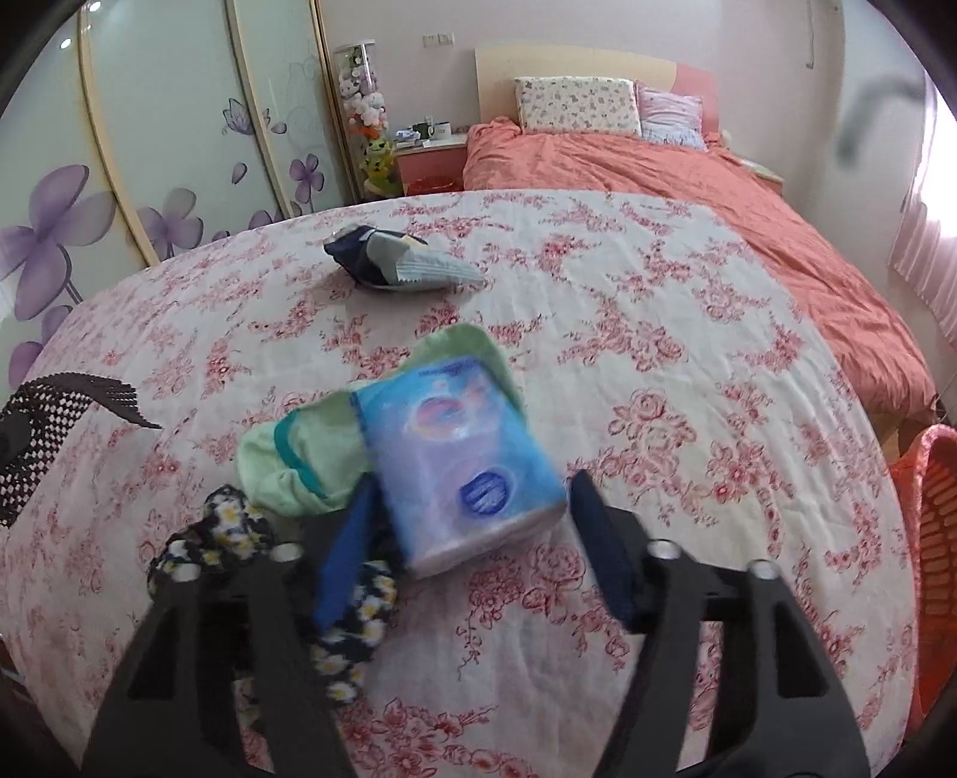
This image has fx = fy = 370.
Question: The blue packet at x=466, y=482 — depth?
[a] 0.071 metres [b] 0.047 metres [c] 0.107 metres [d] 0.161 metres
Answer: [c] 0.107 metres

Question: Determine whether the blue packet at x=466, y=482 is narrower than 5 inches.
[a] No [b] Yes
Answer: [b] Yes

